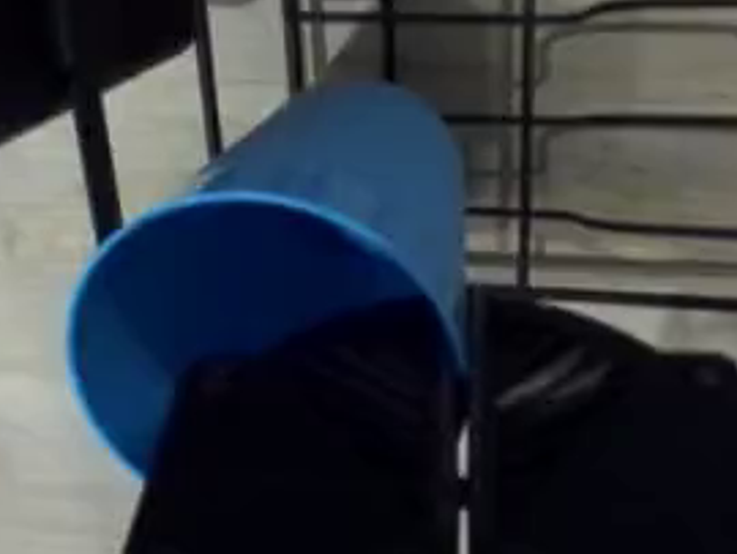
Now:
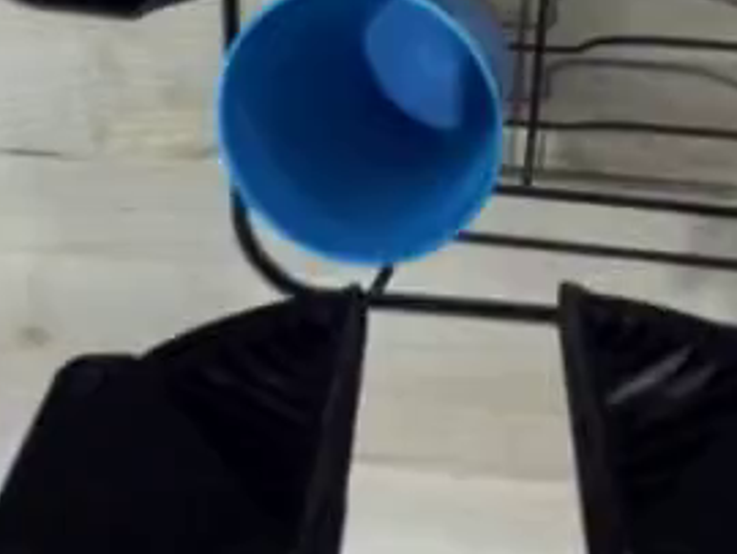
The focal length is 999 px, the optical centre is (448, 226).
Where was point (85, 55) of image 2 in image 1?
out of view
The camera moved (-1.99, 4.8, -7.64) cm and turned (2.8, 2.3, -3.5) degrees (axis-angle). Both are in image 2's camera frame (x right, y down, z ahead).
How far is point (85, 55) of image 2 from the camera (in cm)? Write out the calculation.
Same point in image 1: out of view, so can't triangulate
Depth by eye ≈ 39.1 cm
